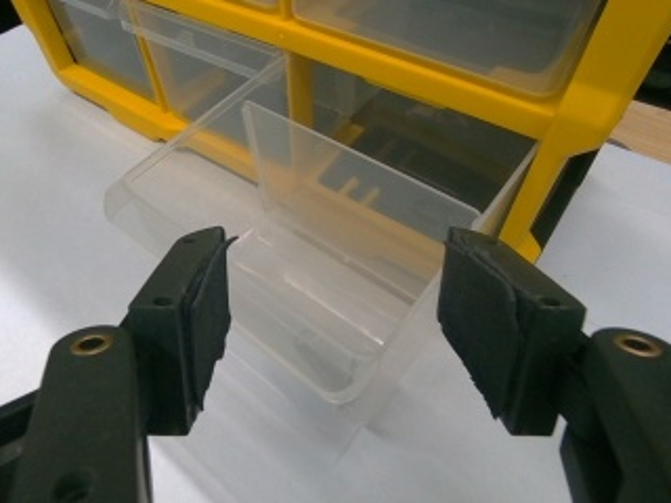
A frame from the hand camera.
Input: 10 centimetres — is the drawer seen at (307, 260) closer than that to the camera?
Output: No.
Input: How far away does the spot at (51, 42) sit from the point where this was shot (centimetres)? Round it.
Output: 34 centimetres.
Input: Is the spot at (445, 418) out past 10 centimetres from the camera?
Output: Yes.
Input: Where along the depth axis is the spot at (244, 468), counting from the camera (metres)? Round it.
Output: 0.20 metres.
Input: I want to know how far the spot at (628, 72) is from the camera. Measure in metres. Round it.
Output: 0.14 metres.
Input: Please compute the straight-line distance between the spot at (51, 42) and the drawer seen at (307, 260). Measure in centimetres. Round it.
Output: 28 centimetres.
